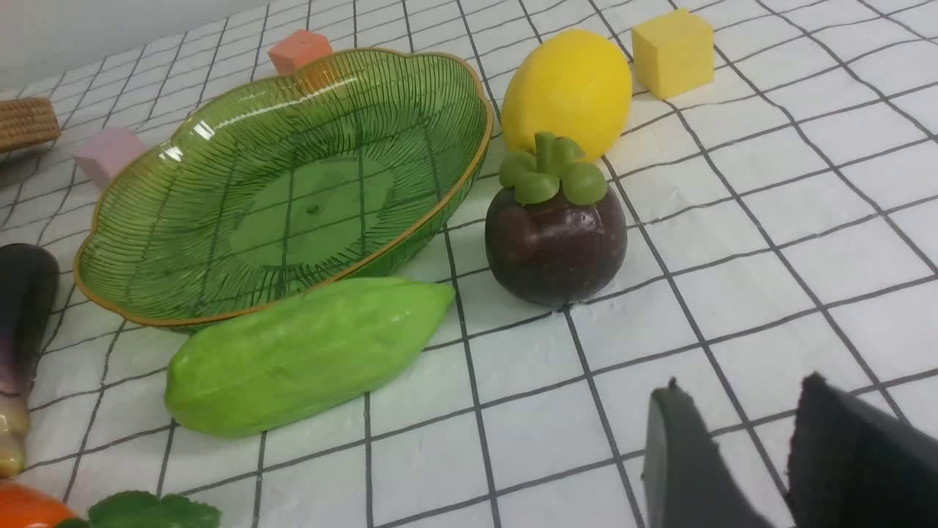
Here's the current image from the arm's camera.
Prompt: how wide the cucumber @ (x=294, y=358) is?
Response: roughly 4.8 centimetres

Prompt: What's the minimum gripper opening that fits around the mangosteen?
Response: Looks like 6.0 centimetres.

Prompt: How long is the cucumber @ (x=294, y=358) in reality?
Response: It's about 12.5 centimetres long.

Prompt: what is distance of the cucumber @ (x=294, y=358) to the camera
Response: It's about 26.5 centimetres away.

